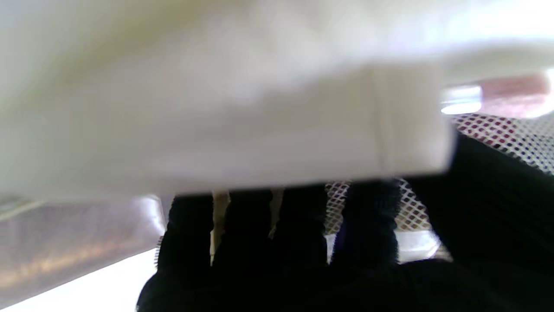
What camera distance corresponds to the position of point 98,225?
36.7cm

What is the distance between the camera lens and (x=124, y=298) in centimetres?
38.4

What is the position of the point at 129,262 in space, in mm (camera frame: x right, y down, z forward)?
(-249, 181, 396)

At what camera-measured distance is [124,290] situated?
0.39m

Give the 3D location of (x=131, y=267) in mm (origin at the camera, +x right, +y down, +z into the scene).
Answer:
(-247, 190, 398)

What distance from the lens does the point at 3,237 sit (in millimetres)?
285

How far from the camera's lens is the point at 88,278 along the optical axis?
34.7 centimetres

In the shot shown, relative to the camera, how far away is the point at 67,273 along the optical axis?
329 millimetres

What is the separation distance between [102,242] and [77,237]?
0.04 metres

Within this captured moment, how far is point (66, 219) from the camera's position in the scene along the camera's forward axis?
338 mm

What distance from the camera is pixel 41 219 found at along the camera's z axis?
1.040 feet

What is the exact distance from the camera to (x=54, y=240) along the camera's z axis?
1.062ft

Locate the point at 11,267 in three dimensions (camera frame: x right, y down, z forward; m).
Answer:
(-0.331, 0.139, 0.286)
